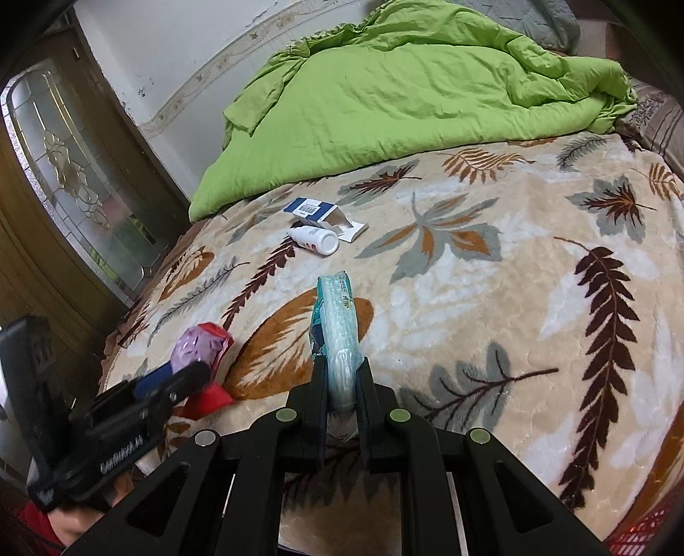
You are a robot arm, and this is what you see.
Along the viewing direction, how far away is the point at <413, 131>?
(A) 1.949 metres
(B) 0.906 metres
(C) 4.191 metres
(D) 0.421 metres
D
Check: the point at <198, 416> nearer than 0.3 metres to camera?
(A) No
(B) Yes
B
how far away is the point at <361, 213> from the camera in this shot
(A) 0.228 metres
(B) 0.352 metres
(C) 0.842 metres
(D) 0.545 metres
B
